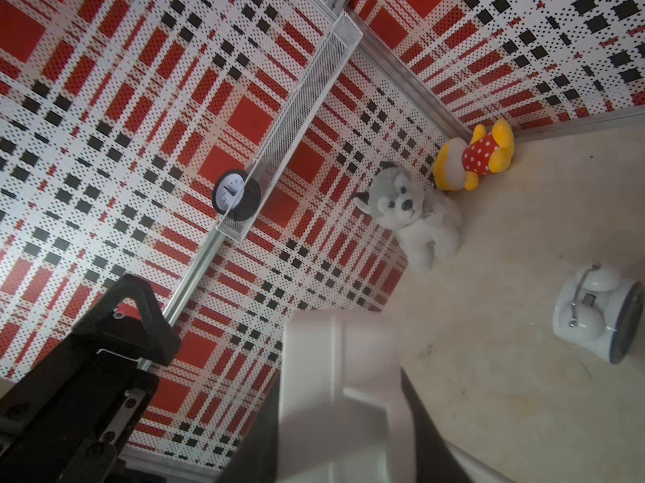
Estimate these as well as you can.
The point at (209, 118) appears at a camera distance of fifty-seven centimetres.
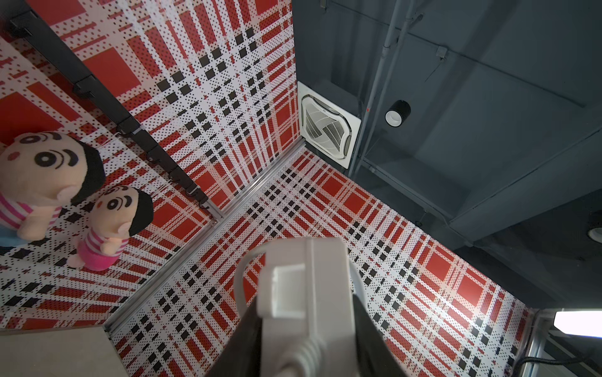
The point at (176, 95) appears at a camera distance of forty-seven centimetres.
